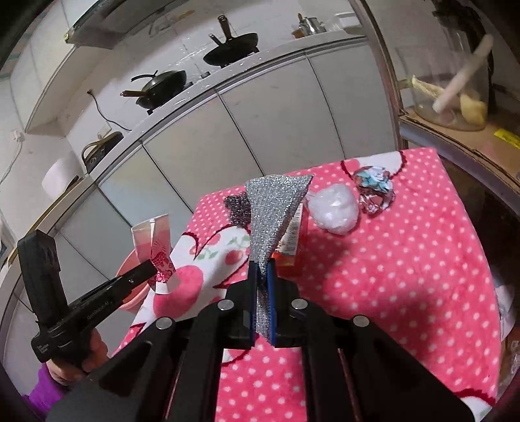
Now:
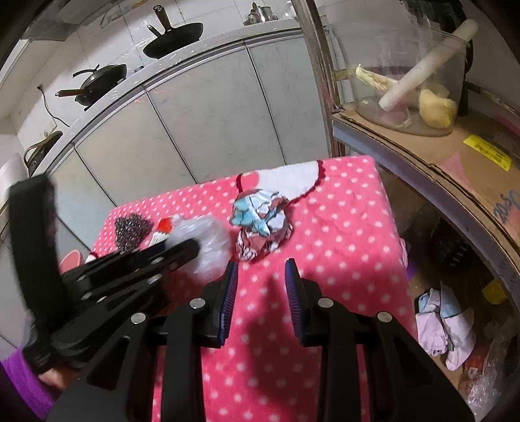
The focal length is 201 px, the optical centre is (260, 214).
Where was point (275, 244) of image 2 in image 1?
[386, 204]
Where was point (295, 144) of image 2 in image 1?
[354, 146]
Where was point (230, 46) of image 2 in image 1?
[293, 55]
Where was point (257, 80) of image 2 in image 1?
[318, 86]
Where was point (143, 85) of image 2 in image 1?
[215, 89]
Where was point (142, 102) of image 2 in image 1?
[214, 104]
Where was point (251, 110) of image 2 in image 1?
[316, 114]
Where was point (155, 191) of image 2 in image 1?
[225, 189]
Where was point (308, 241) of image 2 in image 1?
[407, 202]
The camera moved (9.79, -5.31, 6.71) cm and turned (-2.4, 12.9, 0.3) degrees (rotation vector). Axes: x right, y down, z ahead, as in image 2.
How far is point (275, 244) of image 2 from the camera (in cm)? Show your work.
Match in image 1: (386, 204)
Lens distortion: too large to triangulate
Depth ≈ 19.1 cm
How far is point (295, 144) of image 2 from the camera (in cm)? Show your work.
Match in image 1: (354, 146)
Lens distortion: too large to triangulate
Depth ≈ 85.1 cm
